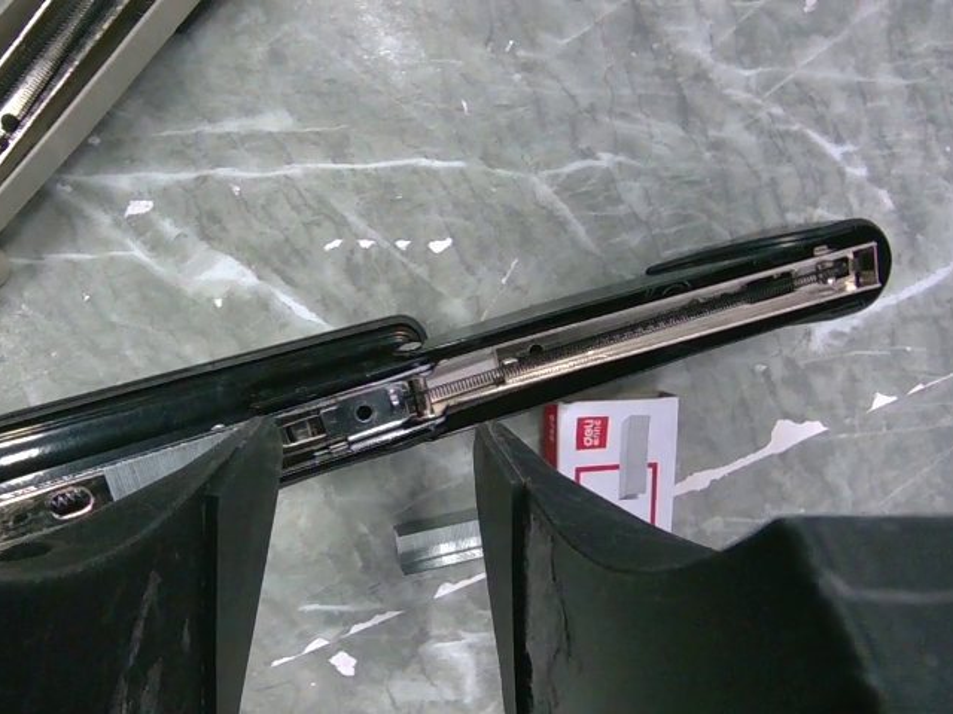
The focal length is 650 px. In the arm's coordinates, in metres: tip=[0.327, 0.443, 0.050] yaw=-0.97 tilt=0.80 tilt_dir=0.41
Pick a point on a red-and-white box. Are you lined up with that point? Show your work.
Red-and-white box: pixel (611, 438)
Where the gripper would land if it went straight down: (371, 426)
Gap right in the image: about 0.074 m
Gap up in the image: about -0.009 m
Image right, in the arm's axes = (cos(yaw), sin(yaw)) = (cos(-0.97), sin(-0.97)) = (0.565, -0.825)
Image up, in the arm's axes = (-sin(yaw), cos(yaw)) = (0.825, 0.565)
Move = gap right * image right + gap up * image up = 0.074 * (0.565, -0.825) + (-0.009) * (0.825, 0.565) = (0.034, -0.066) m
Target = tip + move = (0.327, 0.443) + (0.034, -0.066) = (0.361, 0.377) m
Distance to move = sqrt(0.034^2 + (-0.066)^2) = 0.074 m
Lined up (within 0.02 m)? 0.074 >= 0.02, so no
